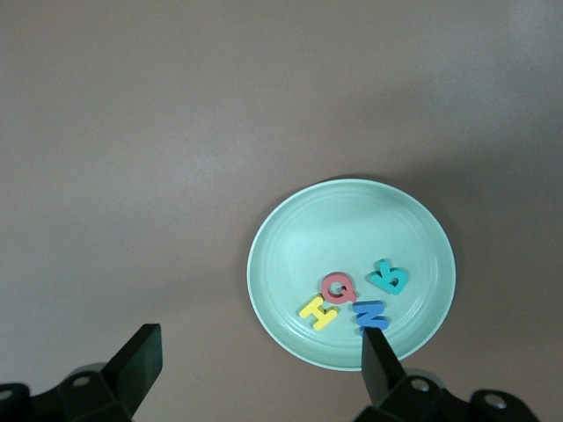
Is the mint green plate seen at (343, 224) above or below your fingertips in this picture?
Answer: Above
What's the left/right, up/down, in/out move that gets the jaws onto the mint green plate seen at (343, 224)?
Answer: Right: 70 mm, up: 36 mm and forward: 183 mm
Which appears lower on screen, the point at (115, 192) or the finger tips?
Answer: The finger tips
